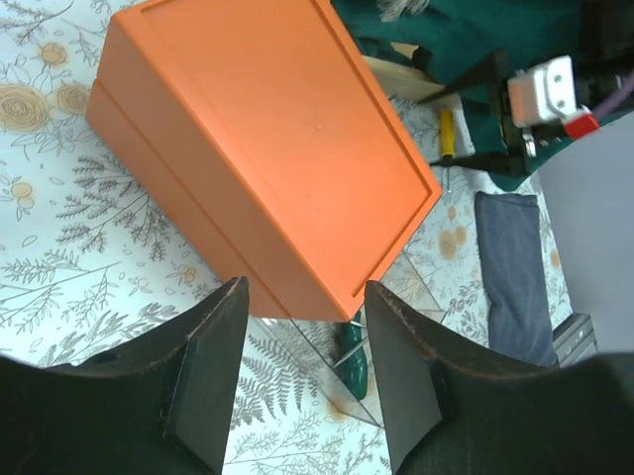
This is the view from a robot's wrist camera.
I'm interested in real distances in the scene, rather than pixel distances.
<question>distance between pixel (250, 143) and pixel (216, 431)?</question>
<answer>approximately 7.1 in</answer>
<question>Looking at this photo, what's the depth of pixel (539, 186)?</question>
<answer>approximately 31.9 in</answer>
<question>Compute the depth of pixel (362, 321) in camera coordinates.</question>
<answer>approximately 17.9 in</answer>
<question>Depth ordering question: pixel (216, 431) in front of pixel (332, 190) relative to the camera?</question>
<answer>yes</answer>
